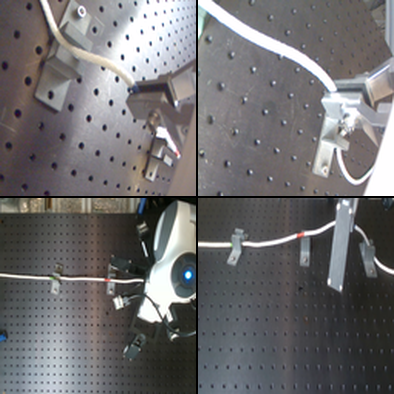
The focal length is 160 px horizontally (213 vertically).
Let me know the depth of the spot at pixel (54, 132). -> Approx. 6.1 inches
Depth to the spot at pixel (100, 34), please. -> Approx. 7.3 inches
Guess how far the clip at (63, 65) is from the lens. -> Approx. 5.3 inches
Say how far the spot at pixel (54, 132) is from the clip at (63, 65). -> Approx. 2.1 inches
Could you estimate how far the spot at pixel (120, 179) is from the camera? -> Approx. 8.3 inches
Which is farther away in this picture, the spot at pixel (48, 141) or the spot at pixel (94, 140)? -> The spot at pixel (94, 140)
